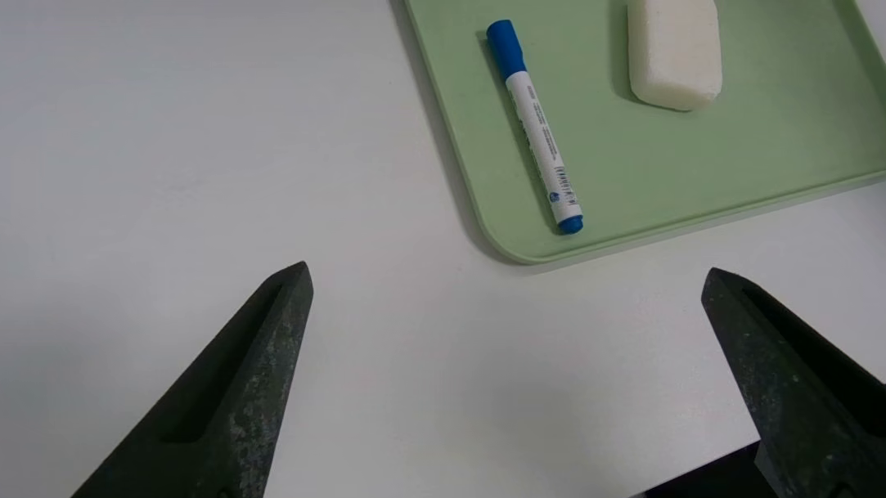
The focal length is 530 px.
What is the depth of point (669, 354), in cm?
32.8
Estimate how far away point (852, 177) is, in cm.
40.0
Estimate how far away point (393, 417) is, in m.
0.279
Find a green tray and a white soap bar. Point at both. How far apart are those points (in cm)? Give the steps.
Green tray: pixel (805, 132), depth ~ 39.9 cm
White soap bar: pixel (674, 27), depth ~ 35.4 cm
Offset across the image ~ 13.1 cm
Depth offset = 39.9 - 35.4 = 4.5 cm
Total distance = sqrt(offset across the image**2 + depth offset**2) = sqrt(13.1**2 + 4.5**2) = 13.9 cm
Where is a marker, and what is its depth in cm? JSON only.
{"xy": [503, 42], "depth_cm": 33.3}
